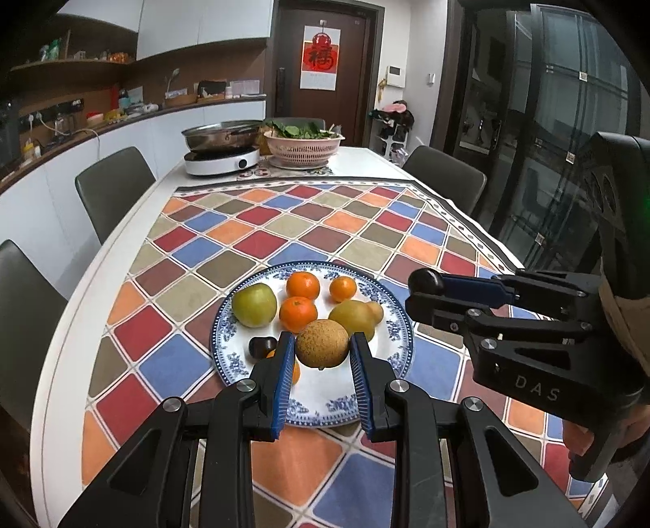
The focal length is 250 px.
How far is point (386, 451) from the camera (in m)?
0.174
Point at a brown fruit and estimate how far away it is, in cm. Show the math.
Location: (321, 343)
Opposite edges: (295, 342), (347, 345)
Size in the image = sqrt((347 - 295)^2 + (345 - 342)^2) = 52 px
Physical size ≈ 2.4 cm
Depth = focal length * physical size / size in the image = 250 * 2.4 / 52 = 11.5 cm
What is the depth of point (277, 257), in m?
0.371
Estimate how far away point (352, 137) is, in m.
2.179
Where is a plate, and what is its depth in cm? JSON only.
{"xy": [323, 398], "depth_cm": 20.5}
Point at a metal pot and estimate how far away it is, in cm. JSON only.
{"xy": [226, 136], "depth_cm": 57.2}
